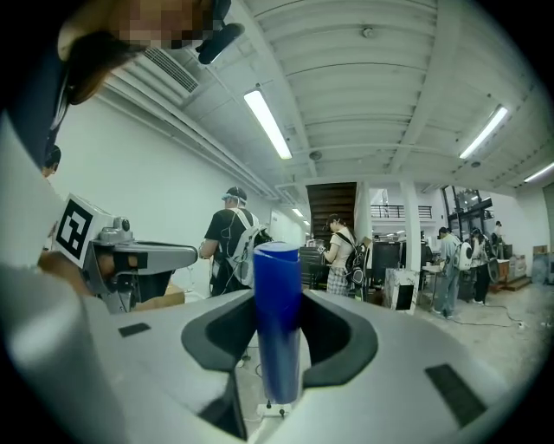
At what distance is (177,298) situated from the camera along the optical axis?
0.936m

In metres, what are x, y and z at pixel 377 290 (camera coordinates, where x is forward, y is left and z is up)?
(2.143, -2.062, -1.353)

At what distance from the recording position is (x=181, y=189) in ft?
5.894

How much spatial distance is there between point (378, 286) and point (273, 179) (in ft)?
11.693

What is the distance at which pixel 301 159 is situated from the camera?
252.8cm

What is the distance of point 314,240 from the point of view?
4.000 meters

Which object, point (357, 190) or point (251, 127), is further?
point (357, 190)

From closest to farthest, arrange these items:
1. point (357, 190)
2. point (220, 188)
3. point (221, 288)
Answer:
point (221, 288) → point (220, 188) → point (357, 190)

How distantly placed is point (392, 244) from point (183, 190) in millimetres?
4199

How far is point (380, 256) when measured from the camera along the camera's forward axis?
236.3 centimetres

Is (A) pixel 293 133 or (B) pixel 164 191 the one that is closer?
(B) pixel 164 191

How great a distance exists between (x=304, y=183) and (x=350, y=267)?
2256mm

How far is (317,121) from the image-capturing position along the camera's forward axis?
159.0cm

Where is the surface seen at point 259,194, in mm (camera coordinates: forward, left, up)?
(3600, 535, 846)

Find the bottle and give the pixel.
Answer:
(278, 321)

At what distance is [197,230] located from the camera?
6.877 ft

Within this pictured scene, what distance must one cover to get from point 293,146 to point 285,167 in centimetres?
69.1

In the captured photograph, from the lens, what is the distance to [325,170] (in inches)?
110.57
